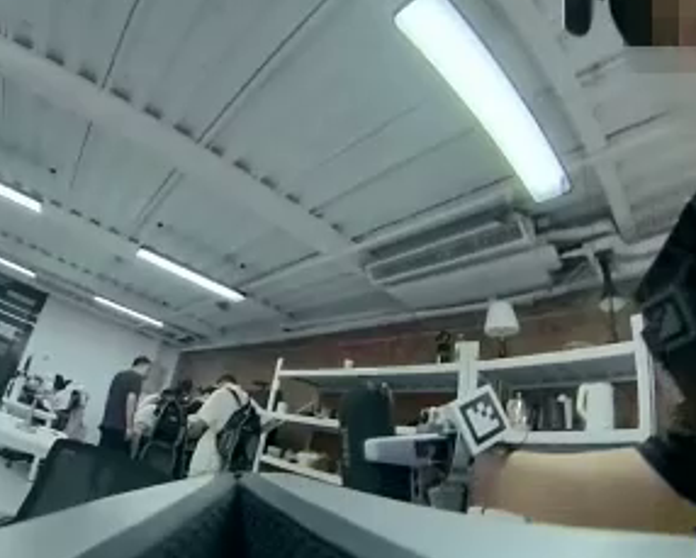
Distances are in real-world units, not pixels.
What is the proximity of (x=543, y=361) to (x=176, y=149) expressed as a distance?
100.26 inches

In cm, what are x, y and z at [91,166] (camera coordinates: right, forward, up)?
(-207.1, 248.6, 97.9)

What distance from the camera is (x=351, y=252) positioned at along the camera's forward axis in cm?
312.1

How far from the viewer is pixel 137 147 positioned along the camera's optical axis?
229.4 centimetres

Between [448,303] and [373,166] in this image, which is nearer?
[373,166]

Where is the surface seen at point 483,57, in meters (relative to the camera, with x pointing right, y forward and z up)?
(0.523, 1.260, 0.778)

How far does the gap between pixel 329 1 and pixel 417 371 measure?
2.249 meters

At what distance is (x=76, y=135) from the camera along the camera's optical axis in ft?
7.047

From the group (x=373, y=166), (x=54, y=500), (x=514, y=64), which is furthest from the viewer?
(x=373, y=166)

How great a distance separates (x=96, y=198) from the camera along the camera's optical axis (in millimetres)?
2899

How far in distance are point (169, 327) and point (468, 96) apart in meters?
4.625

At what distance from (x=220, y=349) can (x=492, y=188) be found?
470.1cm

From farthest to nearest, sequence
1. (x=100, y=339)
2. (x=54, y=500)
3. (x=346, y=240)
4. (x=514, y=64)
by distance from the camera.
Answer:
(x=100, y=339) → (x=346, y=240) → (x=514, y=64) → (x=54, y=500)

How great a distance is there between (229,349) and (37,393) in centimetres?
299.4

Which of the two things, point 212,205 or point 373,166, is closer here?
point 373,166

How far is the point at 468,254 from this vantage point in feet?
8.556

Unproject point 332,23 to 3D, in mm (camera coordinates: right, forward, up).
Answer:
(-8, 1534, 1167)

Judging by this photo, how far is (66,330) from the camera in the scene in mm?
3847

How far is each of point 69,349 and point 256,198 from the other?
355.7 centimetres

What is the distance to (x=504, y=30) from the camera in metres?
1.501

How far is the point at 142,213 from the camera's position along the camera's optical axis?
10.156 ft

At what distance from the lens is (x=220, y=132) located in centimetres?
218.3

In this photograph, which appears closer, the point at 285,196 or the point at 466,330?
the point at 285,196
